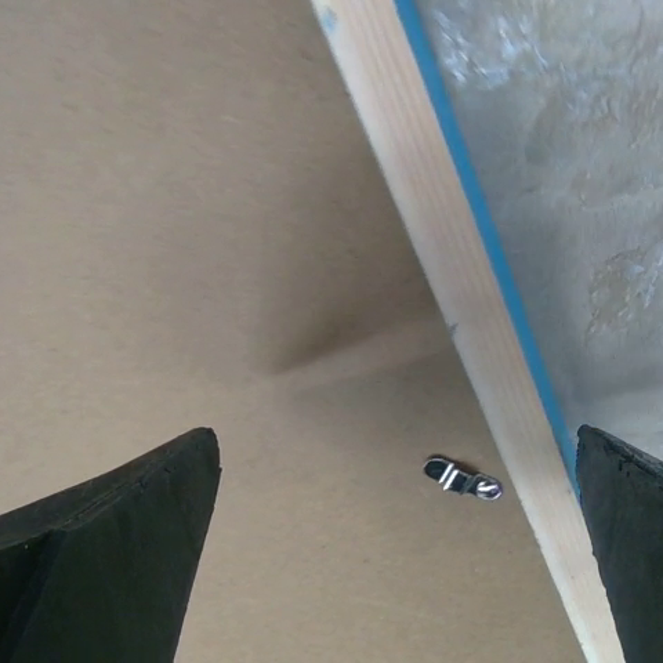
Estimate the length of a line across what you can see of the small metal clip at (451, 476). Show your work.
Physical span ≈ 2.5 cm
Edges: (424, 465), (501, 497)
Apparent span = √((501 − 424)² + (497 − 465)²) = 83 px
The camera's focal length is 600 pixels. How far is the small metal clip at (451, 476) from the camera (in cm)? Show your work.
Distance = focal length × physical span ÷ apparent span = 600 × 2.5 ÷ 83 = 18.1 cm
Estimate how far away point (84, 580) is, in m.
0.084
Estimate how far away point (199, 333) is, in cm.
17.3
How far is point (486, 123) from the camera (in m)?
0.134
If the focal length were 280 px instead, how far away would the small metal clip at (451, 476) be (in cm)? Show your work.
Distance = focal length × physical span ÷ apparent span = 280 × 2.5 ÷ 83 = 8.4 cm
